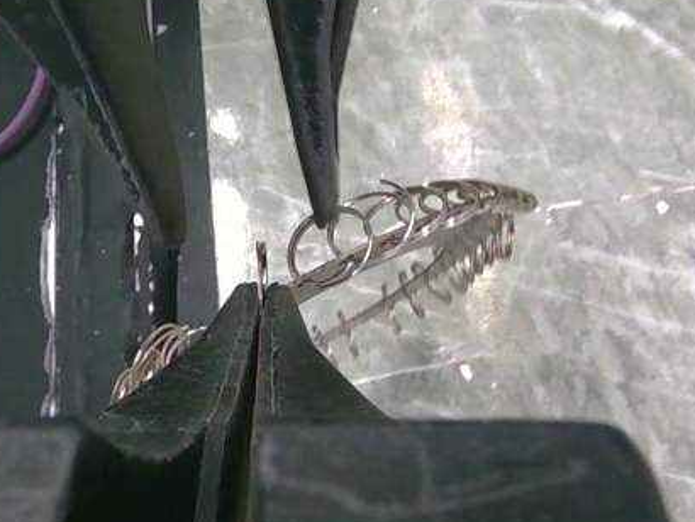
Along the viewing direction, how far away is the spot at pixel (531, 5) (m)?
0.419 m
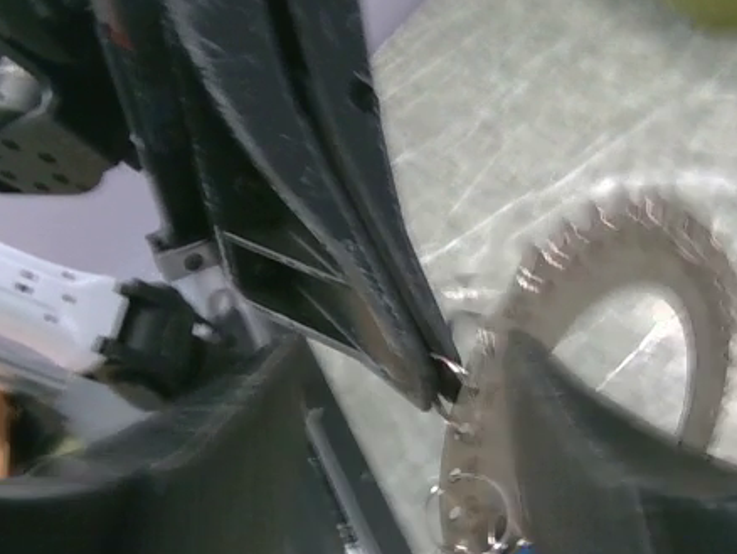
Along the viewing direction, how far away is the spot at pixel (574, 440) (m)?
0.083 m
